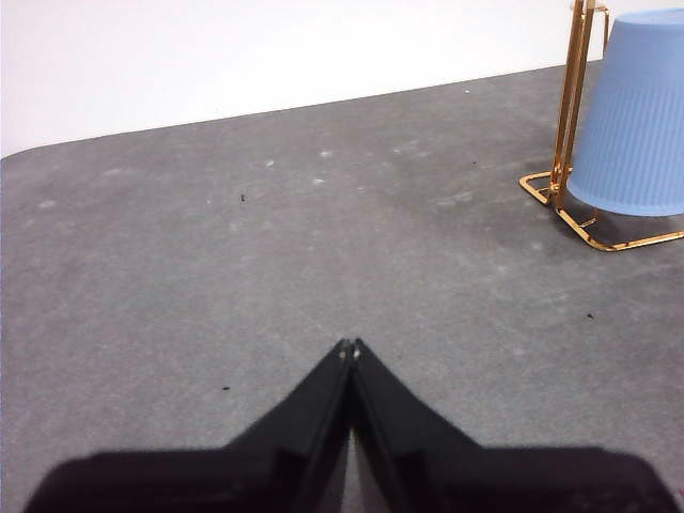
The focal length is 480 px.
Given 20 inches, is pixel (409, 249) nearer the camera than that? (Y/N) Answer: Y
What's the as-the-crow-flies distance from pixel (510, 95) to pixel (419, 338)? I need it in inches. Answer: I get 18.5 inches.
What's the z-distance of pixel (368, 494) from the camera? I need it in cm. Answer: Close to 10.0 centimetres.
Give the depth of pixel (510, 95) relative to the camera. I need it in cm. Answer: 64.6 centimetres.
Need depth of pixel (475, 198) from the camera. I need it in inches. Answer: 17.0 inches, roughly.
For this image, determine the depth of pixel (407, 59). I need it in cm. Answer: It's roughly 70.0 centimetres from the lens.
